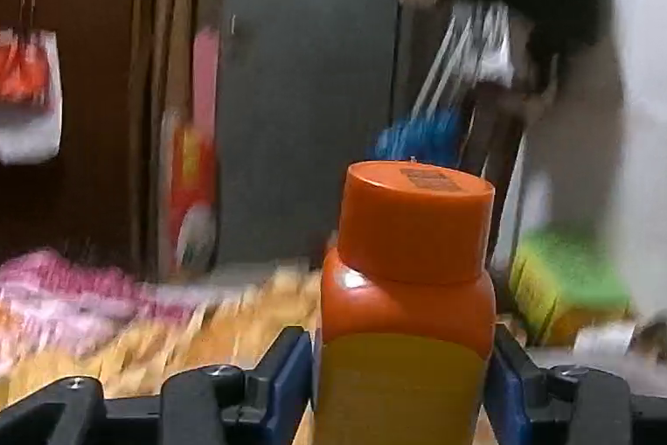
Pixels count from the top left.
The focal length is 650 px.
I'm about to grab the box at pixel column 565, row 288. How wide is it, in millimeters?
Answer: 212 millimeters.
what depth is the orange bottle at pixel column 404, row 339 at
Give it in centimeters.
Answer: 12.2 centimeters.
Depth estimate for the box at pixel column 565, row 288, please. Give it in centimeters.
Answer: 121.2 centimeters.
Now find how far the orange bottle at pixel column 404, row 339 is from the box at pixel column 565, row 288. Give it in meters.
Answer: 1.146 meters.
